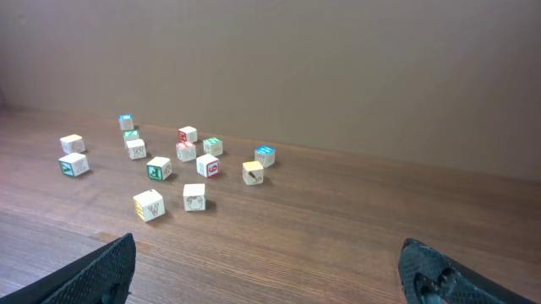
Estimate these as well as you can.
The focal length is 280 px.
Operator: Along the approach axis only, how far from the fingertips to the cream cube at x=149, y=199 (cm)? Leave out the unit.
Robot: 24.8
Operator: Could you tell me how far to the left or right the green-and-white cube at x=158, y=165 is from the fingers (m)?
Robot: left 0.193
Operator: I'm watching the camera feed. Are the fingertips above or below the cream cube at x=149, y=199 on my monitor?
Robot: below
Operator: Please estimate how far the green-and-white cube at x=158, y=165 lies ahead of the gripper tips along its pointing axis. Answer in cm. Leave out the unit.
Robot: 34.9
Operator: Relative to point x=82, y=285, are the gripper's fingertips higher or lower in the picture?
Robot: higher
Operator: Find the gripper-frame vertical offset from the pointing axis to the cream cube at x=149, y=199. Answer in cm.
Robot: down 15.0
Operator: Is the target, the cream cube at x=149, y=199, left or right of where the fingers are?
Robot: left
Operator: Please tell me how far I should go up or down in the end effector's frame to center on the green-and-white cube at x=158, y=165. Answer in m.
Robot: down 0.150
